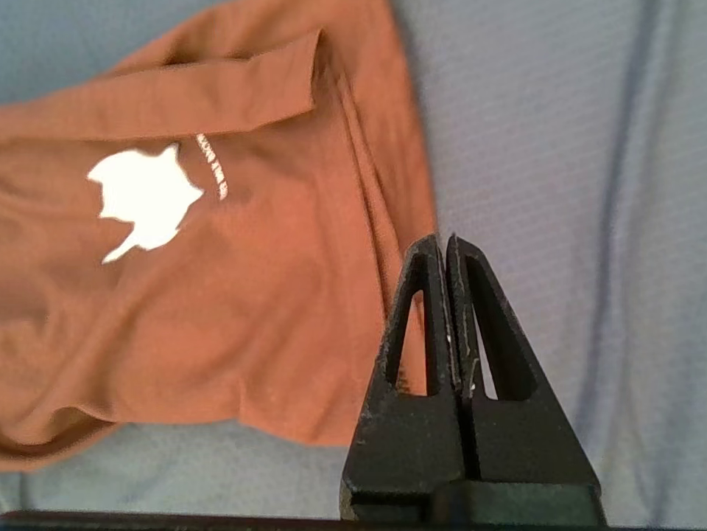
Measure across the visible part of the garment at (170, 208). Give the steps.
Real span ≈ 23.3 cm
Edge pixels: (157, 40), (187, 422)
Apparent span = √((187 − 157)² + (422 − 40)²) = 383 px
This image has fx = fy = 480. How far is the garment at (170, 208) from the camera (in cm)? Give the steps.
Depth = focal length × real span / apparent span = 480 × 23.3 / 383 = 29.2 cm
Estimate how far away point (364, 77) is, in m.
0.275
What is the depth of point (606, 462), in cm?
26.4
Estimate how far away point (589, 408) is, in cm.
26.6
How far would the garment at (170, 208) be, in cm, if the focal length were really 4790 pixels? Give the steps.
Depth = focal length × real span / apparent span = 4790 × 23.3 / 383 = 291.4 cm
